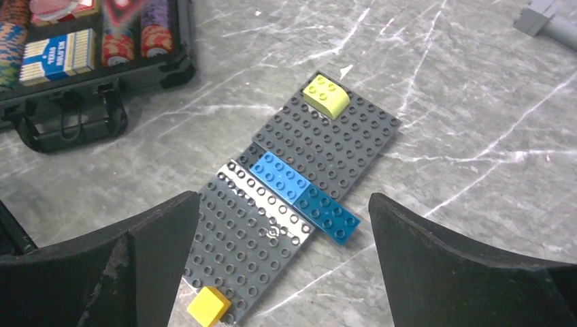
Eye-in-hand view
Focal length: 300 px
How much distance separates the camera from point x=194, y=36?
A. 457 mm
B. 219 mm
A

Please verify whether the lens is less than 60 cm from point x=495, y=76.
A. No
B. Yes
B

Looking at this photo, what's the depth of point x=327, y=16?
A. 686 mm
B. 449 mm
B

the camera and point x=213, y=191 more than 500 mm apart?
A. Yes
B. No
B

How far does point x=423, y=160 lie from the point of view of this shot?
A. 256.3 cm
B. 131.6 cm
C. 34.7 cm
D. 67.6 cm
C

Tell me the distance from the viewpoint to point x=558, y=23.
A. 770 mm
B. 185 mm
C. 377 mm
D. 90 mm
C

